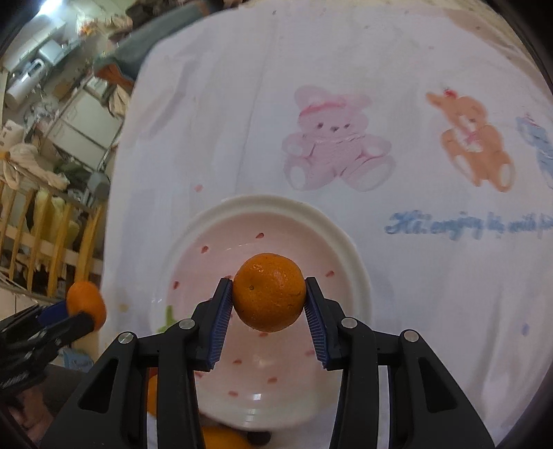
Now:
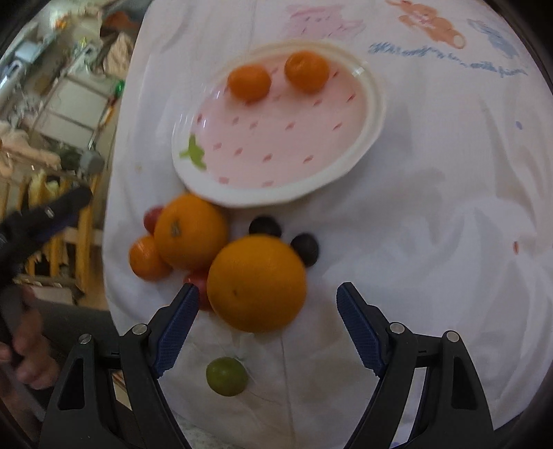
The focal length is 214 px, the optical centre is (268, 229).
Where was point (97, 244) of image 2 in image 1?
[96, 273]
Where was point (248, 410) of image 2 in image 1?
out of view
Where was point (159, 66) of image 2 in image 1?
[144, 163]
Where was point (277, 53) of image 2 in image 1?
[266, 212]
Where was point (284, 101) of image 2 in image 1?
hidden
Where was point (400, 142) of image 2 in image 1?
hidden
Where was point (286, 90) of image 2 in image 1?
hidden
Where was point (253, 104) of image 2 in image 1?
hidden
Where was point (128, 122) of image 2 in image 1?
[113, 228]
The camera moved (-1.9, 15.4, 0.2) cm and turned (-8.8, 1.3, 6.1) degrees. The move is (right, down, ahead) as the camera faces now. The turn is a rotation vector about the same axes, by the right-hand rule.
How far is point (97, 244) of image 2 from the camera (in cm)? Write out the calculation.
Same point in image 1: (96, 273)
Lens distortion: too large to triangulate
Depth ≈ 107.9 cm
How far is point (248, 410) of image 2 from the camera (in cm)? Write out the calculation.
Same point in image 1: out of view, so can't triangulate
Depth ≈ 12.9 cm
